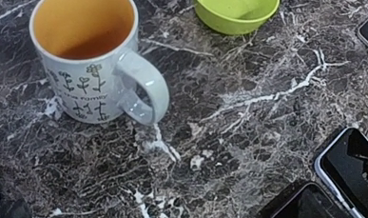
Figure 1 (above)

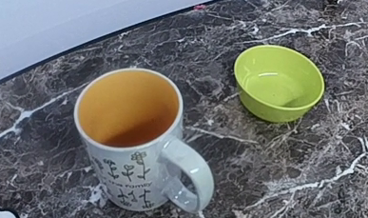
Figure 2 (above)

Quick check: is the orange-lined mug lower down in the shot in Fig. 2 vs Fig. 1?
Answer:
Yes
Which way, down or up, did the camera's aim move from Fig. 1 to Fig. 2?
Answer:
Up
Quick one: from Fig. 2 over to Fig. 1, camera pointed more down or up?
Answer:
Down
